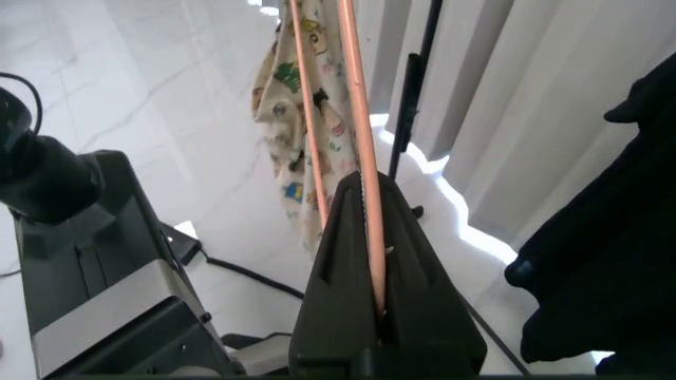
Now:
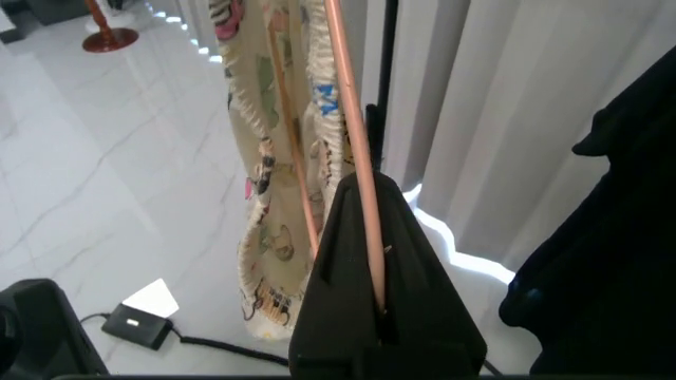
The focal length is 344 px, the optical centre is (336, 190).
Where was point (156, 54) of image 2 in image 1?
[209, 0]
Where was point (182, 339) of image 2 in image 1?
[208, 259]
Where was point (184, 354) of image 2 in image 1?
[209, 272]
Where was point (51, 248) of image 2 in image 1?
hidden
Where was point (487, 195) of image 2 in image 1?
[513, 167]
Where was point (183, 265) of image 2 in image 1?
[215, 197]
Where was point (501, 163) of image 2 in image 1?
[532, 134]
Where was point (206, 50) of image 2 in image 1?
[256, 1]
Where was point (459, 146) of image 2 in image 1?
[494, 116]
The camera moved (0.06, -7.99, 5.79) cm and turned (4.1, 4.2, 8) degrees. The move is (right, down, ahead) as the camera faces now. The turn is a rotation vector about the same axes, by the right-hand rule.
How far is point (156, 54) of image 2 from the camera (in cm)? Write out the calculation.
Match in image 1: (209, 0)
Lens distortion: small
Without the rotation = (209, 0) rotated by (-4.1, -4.2, -8) degrees = (161, 46)
Shift in y = 46 − 54 = -8 px, too small to triangulate
Depth ≈ 226.5 cm
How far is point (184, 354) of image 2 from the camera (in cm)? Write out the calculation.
Match in image 1: (209, 272)
Lens distortion: small
Without the rotation = (209, 272) rotated by (-4.1, -4.2, -8) degrees = (192, 321)
Shift in y = 321 − 354 = -33 px
Pixels from centre = 321 − 190 = 131 px
Depth = (focal length × move down − pixels from centre × move ahead) / shift = (344 × (-7.99) − 131 × 5.79) / (-33) = (-2748.56 − 758.49) / (-33) = -3507.05 / (-33) = 106.3 cm
